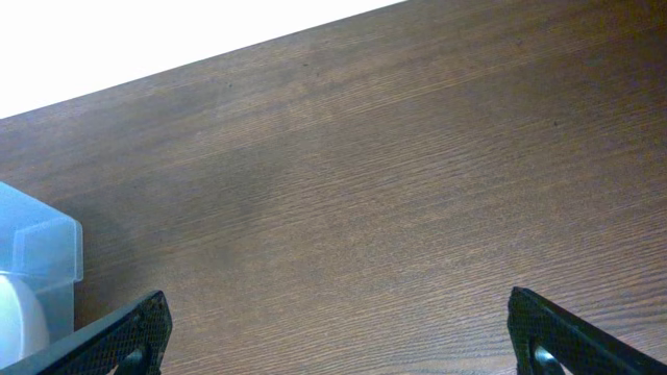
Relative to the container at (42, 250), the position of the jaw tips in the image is lower.
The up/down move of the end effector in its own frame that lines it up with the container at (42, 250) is 5.4 in down.
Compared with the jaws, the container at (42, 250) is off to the left.
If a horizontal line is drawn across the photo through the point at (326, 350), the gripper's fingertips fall above it.
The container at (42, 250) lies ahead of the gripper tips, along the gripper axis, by 8.7 in.
